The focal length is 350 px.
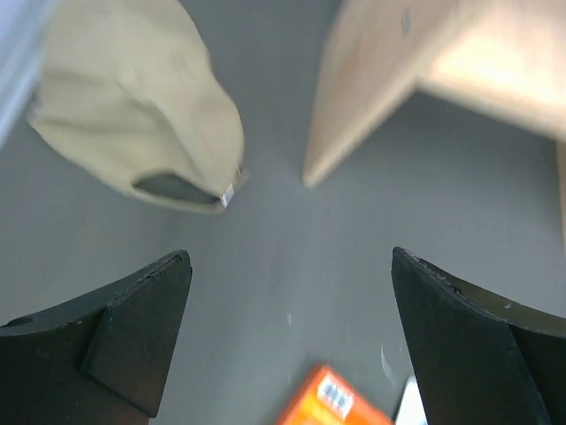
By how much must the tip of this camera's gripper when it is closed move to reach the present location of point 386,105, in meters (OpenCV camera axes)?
(0.067, -0.093, 0.087)

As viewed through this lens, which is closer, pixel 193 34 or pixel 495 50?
pixel 495 50

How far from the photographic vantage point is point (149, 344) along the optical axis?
0.352 feet

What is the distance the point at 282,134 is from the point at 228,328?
0.735 feet

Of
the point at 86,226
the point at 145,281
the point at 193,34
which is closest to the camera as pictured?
the point at 145,281

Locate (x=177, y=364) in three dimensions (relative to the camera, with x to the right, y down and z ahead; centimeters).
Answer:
(-10.3, 14.1, 32.0)

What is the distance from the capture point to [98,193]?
340 millimetres

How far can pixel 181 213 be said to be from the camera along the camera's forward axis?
1.164ft

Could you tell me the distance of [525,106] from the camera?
21.8 centimetres

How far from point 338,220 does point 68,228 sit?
27.6cm

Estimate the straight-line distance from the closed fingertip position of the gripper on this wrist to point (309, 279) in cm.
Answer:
23.0

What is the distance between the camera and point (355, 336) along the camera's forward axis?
14.51 inches

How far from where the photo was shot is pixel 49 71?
280 millimetres

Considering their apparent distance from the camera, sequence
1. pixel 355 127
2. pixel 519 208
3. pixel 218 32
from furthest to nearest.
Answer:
pixel 519 208
pixel 218 32
pixel 355 127

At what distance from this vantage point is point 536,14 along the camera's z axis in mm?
238

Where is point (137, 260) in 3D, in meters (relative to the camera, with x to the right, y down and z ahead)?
(-0.145, 0.046, 0.333)

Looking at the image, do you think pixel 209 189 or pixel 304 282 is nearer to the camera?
pixel 209 189

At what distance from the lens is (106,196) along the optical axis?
1.119 feet

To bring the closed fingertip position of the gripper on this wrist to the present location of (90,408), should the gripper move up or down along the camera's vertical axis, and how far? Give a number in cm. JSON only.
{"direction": "down", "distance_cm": 2.5}

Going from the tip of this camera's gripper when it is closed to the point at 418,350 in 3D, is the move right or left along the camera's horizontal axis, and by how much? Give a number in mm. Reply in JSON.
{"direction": "right", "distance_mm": 44}

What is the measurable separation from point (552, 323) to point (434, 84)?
0.583 ft

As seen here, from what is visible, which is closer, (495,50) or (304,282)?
(495,50)

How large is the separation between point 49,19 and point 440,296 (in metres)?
0.352

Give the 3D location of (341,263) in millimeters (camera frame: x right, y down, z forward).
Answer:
(60, 56, 386)

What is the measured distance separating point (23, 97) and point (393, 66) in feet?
1.183

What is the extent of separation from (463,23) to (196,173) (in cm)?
23.6

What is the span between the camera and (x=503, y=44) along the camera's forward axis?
0.728ft
